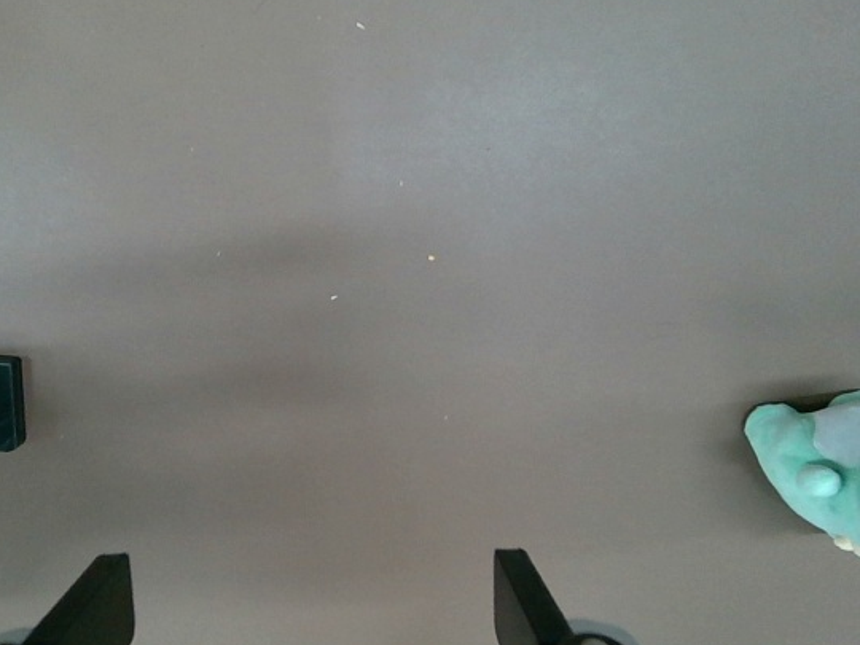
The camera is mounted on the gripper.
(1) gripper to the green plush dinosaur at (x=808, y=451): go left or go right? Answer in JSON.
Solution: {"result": "right"}
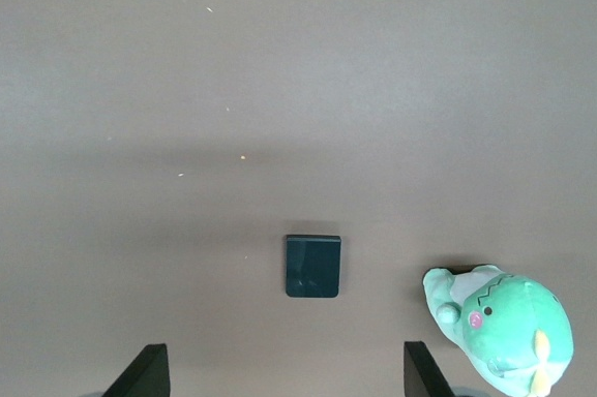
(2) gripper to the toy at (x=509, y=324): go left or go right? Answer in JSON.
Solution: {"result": "right"}
